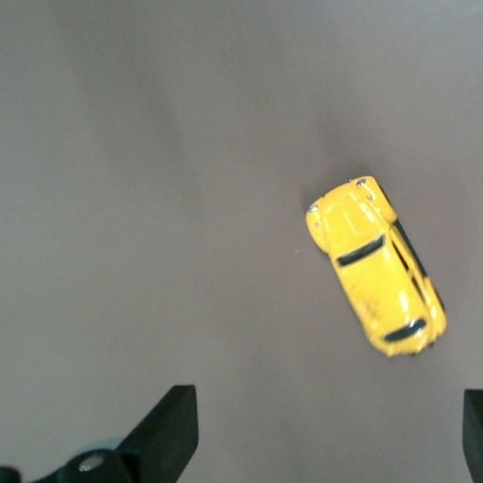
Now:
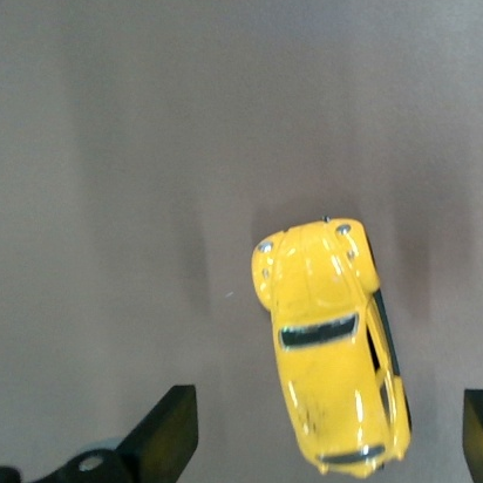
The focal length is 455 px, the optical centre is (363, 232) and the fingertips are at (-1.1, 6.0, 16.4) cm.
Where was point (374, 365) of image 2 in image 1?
[404, 265]
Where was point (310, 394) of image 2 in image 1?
[365, 292]
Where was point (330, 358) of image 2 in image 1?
[372, 265]
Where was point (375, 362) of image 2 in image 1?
[404, 264]
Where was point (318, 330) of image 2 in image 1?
[360, 250]
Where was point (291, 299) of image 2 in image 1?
[338, 237]
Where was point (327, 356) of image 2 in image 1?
[370, 265]
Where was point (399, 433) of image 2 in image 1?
[435, 312]
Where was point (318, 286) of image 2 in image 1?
[354, 223]
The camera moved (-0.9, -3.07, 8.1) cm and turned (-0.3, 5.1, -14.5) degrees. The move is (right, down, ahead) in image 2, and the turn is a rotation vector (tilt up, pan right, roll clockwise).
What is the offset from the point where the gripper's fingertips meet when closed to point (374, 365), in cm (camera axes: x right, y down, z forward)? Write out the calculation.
In image 1: (404, 265)
Lens distortion: small
Corrected for the turn = (404, 265) rotated by (0.3, -5.1, 14.5) degrees = (355, 267)
Parallax in y = 267 − 365 = -98 px
Pixels from centre = 267 − 232 = 35 px
Depth = (focal length × move down − pixels from centre × move ahead) ÷ parallax = (455 × (-3.07) − 35 × 8.1) ÷ (-98) = (-1396.85 − 283.5) ÷ (-98) = -1680.35 ÷ (-98) = 17.1 cm
Right of the camera = (x − centre x) × depth ÷ focal length = (374 − 363) × 17.1 ÷ 455 = 0.4 cm
Down from the camera = (y − centre y) × depth ÷ focal length = (365 − 232) × 17.1 ÷ 455 = 5.0 cm
From the fingertips = (right, down, depth) − fingertips = (0.4, 5.0, 17.1) − (-1.1, 6.0, 16.4) = (1.5, -1.0, 0.7) cm
Between the fingers? maybe
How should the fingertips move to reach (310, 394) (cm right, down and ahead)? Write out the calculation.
In image 1: (365, 292)
Lens distortion: small
Corrected for the turn = (365, 292) rotated by (0.3, -5.1, 14.5) degrees = (310, 283)
Parallax in y = 283 − 394 = -111 px
Pixels from centre = 283 − 232 = 51 px
Depth = (focal length × move down − pixels from centre × move ahead) ÷ parallax = (455 × (-3.07) − 51 × 8.1) ÷ (-111) = (-1396.85 − 413.1) ÷ (-111) = -1809.95 ÷ (-111) = 16.3 cm
Right of the camera = (x − centre x) × depth ÷ focal length = (310 − 363) × 16.3 ÷ 455 = -1.9 cm
Down from the camera = (y − centre y) × depth ÷ focal length = (394 − 232) × 16.3 ÷ 455 = 5.8 cm
From the fingertips = (right, down, depth) − fingertips = (-1.9, 5.8, 16.3) − (-1.1, 6.0, 16.4) = (-0.8, -0.2, -0.1) cm
Between the fingers? yes
